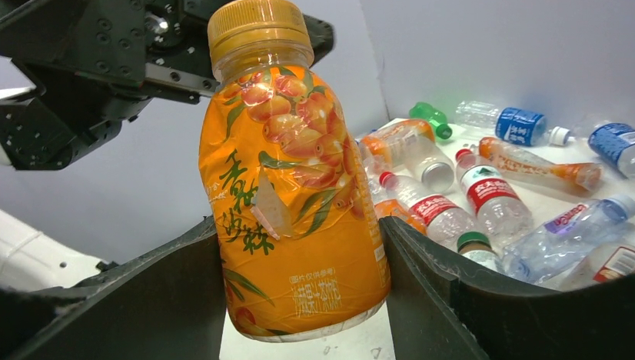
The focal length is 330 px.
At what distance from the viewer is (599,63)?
0.534m

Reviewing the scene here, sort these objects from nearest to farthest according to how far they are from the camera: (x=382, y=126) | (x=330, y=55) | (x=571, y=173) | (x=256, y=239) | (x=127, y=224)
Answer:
1. (x=256, y=239)
2. (x=571, y=173)
3. (x=127, y=224)
4. (x=330, y=55)
5. (x=382, y=126)

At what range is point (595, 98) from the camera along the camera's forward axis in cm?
56.0

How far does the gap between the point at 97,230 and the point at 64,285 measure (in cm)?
31.4

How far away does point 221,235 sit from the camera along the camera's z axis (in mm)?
109

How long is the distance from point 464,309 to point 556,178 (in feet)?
1.705

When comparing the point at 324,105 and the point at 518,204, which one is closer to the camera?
the point at 324,105

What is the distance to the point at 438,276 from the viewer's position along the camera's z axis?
8.1 cm

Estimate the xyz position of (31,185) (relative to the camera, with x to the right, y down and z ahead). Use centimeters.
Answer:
(-49.9, 0.9, 57.2)

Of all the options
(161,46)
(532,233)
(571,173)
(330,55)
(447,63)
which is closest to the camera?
(161,46)

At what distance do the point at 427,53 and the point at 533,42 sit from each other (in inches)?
9.27

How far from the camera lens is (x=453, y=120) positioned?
0.816 m

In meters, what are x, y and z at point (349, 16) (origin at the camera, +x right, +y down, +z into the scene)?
(0.082, -0.419, 0.853)

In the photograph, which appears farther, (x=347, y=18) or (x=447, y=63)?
(x=347, y=18)

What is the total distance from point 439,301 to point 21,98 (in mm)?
343

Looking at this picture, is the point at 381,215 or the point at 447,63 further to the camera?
the point at 447,63

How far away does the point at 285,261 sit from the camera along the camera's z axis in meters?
0.100

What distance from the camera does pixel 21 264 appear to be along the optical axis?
14.21 inches

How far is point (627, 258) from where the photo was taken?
1.049 feet

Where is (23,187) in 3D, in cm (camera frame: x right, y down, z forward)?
(-50.8, 1.3, 56.6)

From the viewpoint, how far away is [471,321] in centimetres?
6.5

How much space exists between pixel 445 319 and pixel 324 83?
0.277 feet

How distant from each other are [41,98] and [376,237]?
0.862ft
